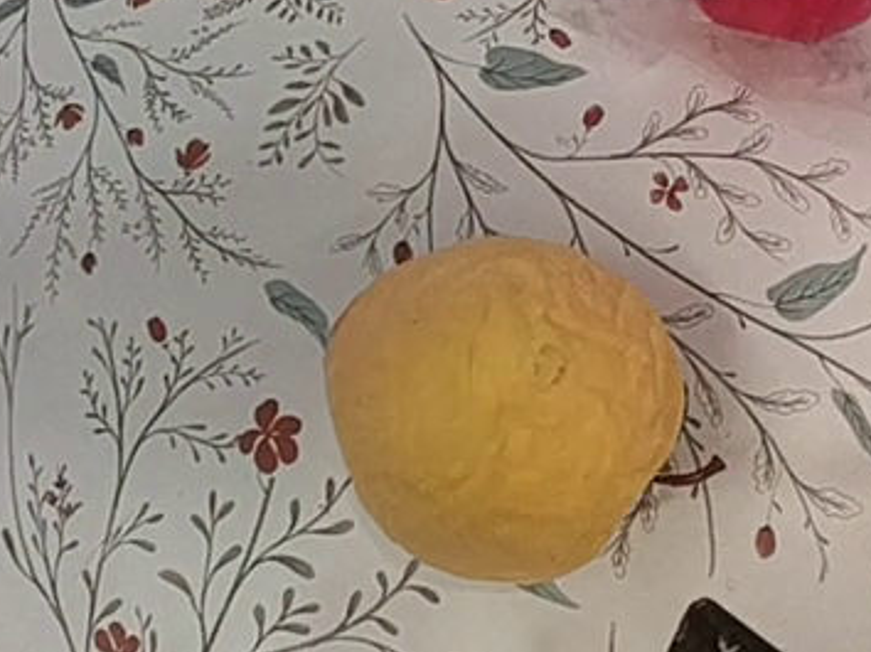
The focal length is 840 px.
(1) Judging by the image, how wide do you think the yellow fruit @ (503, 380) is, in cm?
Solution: 6.9 cm.
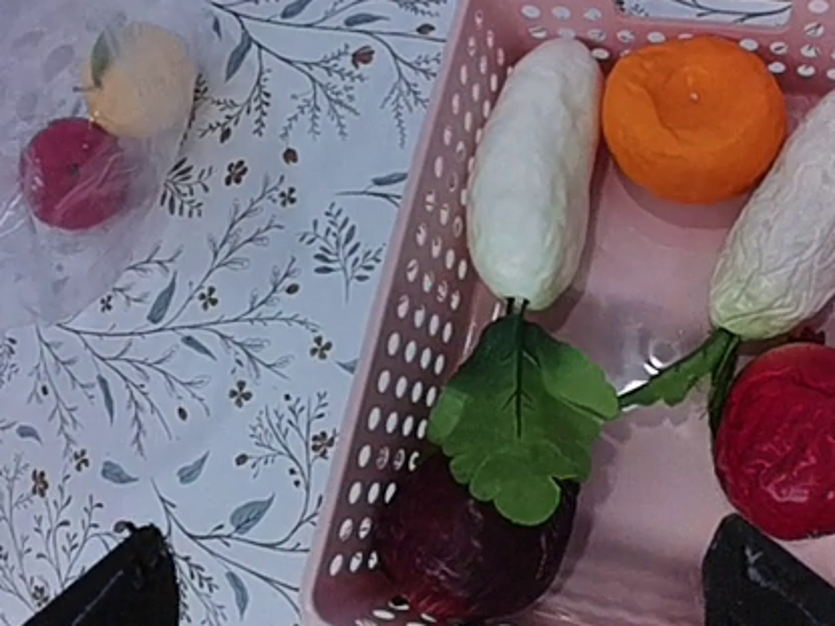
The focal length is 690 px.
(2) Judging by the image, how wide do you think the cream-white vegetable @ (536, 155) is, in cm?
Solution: 5.2 cm.
